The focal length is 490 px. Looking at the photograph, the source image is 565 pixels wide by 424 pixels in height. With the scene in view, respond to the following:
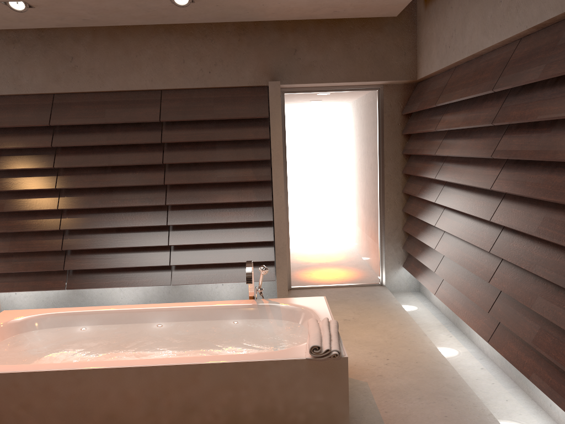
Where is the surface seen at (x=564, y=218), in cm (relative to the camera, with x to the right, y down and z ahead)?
(130, 3, 226)

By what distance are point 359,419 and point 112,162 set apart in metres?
3.09

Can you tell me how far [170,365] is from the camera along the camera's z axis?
7.12 ft

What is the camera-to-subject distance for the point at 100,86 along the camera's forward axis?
4410mm

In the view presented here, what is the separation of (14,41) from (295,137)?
266 cm

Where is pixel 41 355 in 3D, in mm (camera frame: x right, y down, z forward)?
(-1251, 742, 2536)

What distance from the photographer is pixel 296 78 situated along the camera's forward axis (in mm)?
4440

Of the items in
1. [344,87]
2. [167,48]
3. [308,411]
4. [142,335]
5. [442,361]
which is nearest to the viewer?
[308,411]

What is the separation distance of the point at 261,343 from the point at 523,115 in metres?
1.79

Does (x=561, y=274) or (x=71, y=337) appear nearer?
(x=561, y=274)

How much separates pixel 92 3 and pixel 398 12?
2377 millimetres

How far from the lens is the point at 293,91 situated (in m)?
4.73

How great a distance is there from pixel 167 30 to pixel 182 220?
1.71 metres

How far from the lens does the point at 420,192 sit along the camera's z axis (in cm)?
431

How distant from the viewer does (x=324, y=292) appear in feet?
15.9

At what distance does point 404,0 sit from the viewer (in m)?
3.70

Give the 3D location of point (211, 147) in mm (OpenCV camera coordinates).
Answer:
(-657, -591, 4496)

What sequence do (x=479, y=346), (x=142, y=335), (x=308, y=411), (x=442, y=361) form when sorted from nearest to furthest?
(x=308, y=411), (x=142, y=335), (x=442, y=361), (x=479, y=346)

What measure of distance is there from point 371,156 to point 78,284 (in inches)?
120

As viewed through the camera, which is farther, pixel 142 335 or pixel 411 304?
pixel 411 304

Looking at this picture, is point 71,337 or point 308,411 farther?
point 71,337

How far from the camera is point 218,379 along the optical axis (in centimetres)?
218

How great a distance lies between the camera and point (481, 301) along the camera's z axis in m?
3.11
